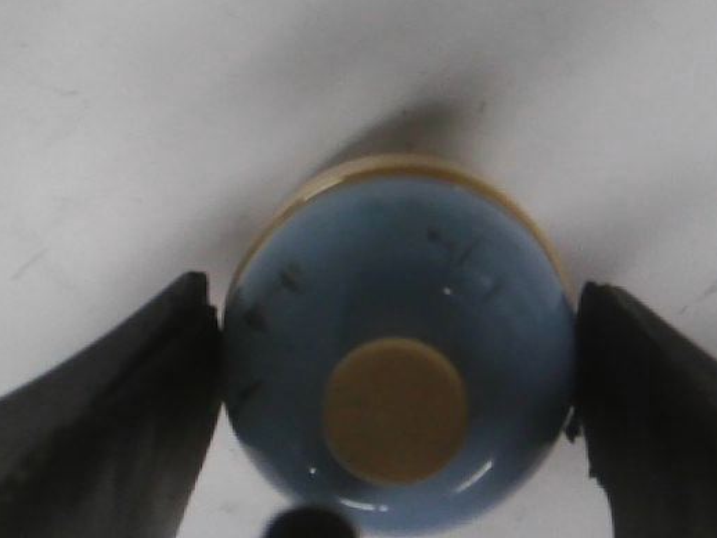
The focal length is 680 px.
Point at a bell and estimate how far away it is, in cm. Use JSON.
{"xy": [399, 345], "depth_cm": 9.1}
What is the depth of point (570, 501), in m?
0.165
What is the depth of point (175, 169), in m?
0.156
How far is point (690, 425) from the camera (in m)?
0.083
